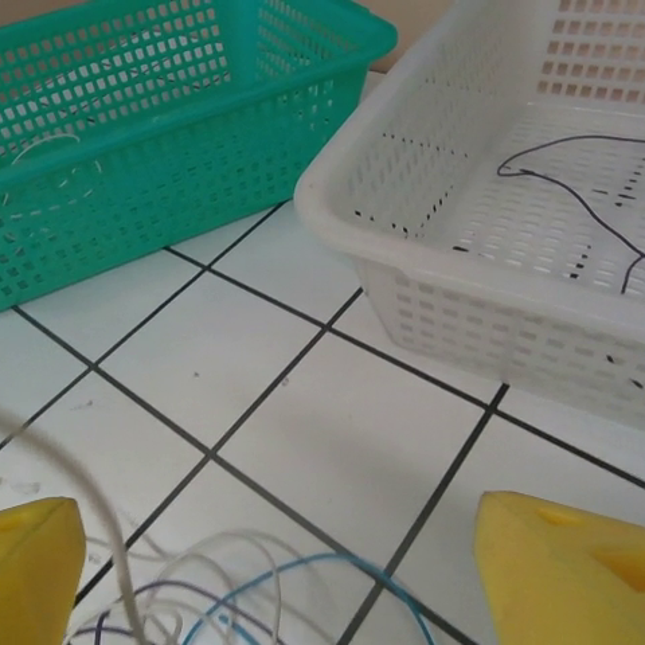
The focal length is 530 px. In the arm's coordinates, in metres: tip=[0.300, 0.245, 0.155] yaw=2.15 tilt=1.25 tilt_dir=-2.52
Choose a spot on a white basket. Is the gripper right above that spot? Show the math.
White basket: pixel (489, 272)
Spot straight below the gripper: below the image
Offset right in the image ≈ 0.070 m
Offset up in the image ≈ 0.099 m
Image right, in the arm's axes = (cos(yaw), sin(yaw)) = (cos(2.15), sin(2.15)) = (-0.547, 0.837)
Image up, in the arm's axes = (-sin(yaw), cos(yaw)) = (-0.837, -0.547)
Move = offset right * image right + offset up * image up = 0.070 * (-0.547, 0.837) + 0.099 * (-0.837, -0.547) = (-0.121, 0.004) m
Target = tip + move = (0.300, 0.245) + (-0.121, 0.004) = (0.179, 0.249) m
Length of the move = sqrt((-0.121)^2 + 0.004^2) = 0.121 m
Lined up (within 0.02 m)? 0.121 >= 0.02, so no
